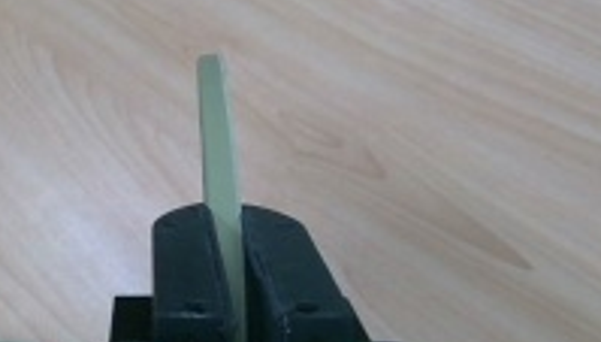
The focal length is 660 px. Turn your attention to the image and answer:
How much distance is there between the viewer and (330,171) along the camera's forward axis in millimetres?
319

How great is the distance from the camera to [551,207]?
1.027 feet

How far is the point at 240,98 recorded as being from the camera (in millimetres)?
342

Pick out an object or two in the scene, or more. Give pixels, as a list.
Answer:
- plate (221, 158)

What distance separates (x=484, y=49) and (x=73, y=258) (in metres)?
0.232

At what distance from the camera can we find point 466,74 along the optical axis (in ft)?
1.166

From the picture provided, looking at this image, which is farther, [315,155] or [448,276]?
[315,155]

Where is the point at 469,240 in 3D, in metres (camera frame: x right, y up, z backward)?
(0.070, -0.031, -0.301)

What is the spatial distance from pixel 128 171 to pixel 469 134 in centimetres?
16.3

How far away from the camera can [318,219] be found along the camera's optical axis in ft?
0.995

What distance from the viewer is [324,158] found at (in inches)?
12.70

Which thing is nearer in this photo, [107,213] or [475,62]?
[107,213]

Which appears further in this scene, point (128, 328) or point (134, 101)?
point (134, 101)

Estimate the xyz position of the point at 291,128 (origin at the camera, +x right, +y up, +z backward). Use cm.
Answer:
(-0.6, 2.0, -33.2)

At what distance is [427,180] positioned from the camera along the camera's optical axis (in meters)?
0.318

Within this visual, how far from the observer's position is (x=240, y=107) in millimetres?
339

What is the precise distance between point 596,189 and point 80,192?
0.233m

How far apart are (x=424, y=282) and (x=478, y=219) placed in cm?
4.0
